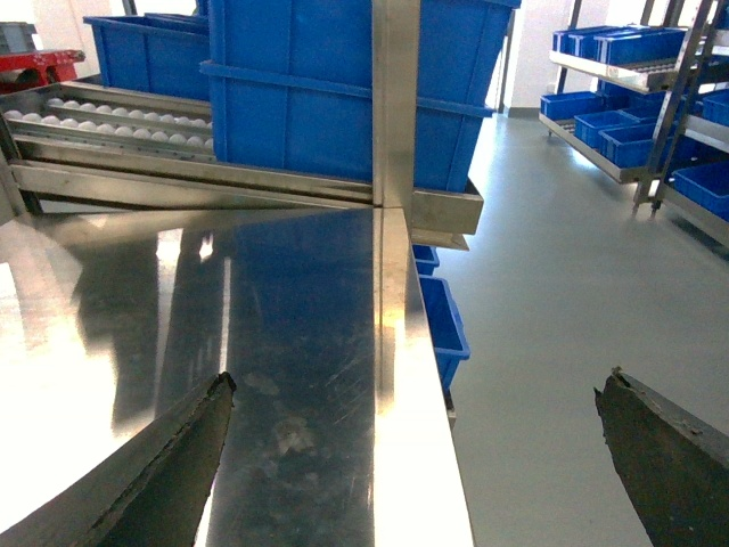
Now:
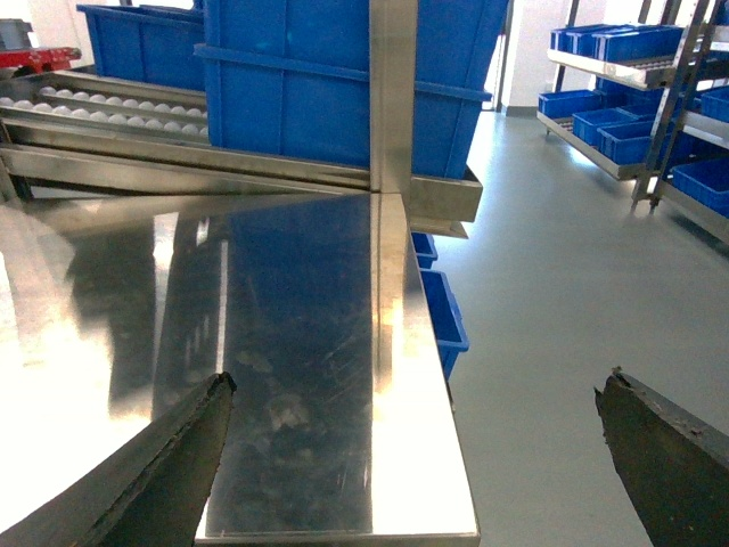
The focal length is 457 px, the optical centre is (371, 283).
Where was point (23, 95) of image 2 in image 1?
[31, 107]
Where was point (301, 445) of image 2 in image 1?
[307, 468]
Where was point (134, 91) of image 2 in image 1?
[140, 102]
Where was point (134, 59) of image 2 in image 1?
[140, 70]
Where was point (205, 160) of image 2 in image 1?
[210, 174]
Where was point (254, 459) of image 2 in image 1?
[262, 484]
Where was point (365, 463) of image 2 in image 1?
[368, 486]
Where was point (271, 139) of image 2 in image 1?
[275, 153]
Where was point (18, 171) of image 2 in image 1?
[28, 186]
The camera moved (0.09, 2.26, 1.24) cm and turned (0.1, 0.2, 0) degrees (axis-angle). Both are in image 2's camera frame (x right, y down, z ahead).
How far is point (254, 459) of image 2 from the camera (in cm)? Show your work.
In image 1: (262, 484)
Lens distortion: small
Without the rotation = (262, 484) rotated by (-0.1, -0.2, 0) degrees = (260, 485)
Disparity in y = 485 - 459 = 26 px
Pixels from centre = 485 - 283 = 202 px
Depth = (focal length * move down - pixels from centre * move ahead) / disparity = (457 * 2.26 - 202 * 1.24) / 26 = (1032.82 - 250.48) / 26 = 782.34 / 26 = 30.1 cm
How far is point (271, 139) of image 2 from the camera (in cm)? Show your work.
In image 1: (275, 153)
Lens distortion: small
Without the rotation = (275, 153) rotated by (-0.1, -0.2, 0) degrees = (273, 154)
Disparity in y = 154 - 139 = 15 px
Pixels from centre = 154 - 283 = -129 px
Depth = (focal length * move down - pixels from centre * move ahead) / disparity = (457 * 2.26 - (-129) * 1.24) / 15 = (1032.82 - (-159.96)) / 15 = 1192.78 / 15 = 79.5 cm
